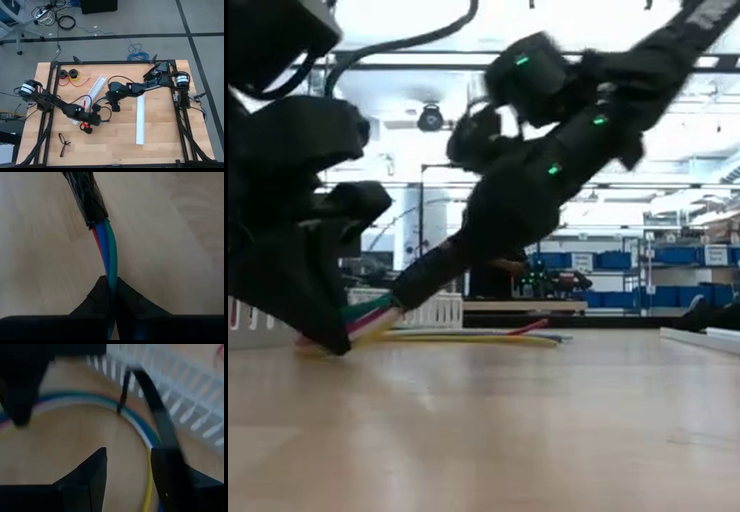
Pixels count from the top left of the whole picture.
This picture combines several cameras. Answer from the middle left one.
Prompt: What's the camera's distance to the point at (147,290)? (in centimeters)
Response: The distance between the lens and the point at (147,290) is 10.6 cm.

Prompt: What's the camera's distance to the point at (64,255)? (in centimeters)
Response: The distance between the lens and the point at (64,255) is 12.8 cm.

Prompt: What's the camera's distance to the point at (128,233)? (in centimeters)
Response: The distance between the lens and the point at (128,233) is 11.9 cm.

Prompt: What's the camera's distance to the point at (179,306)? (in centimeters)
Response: The distance between the lens and the point at (179,306) is 9.9 cm.

